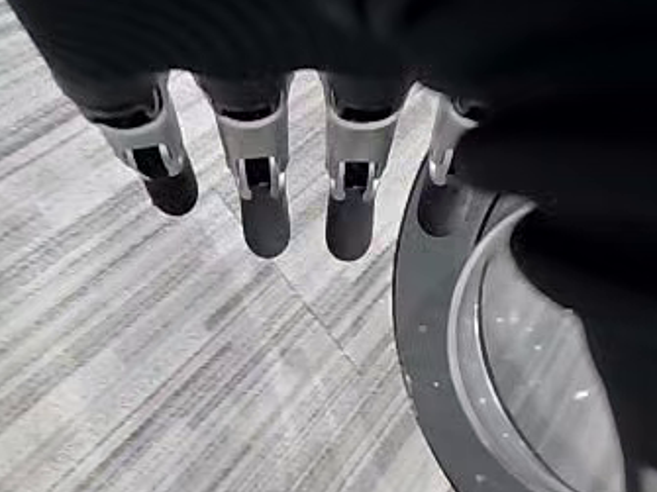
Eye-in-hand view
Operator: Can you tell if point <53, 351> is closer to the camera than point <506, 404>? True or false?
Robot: false
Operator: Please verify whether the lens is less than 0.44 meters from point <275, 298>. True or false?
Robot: false
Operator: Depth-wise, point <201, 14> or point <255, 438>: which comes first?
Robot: point <201, 14>
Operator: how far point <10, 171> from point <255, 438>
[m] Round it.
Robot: 0.35 meters
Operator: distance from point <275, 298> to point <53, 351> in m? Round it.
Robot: 0.24 meters
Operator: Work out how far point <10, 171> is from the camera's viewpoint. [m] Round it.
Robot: 0.57 meters
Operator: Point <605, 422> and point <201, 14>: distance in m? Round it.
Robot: 0.40 meters
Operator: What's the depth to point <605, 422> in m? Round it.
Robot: 0.39 meters
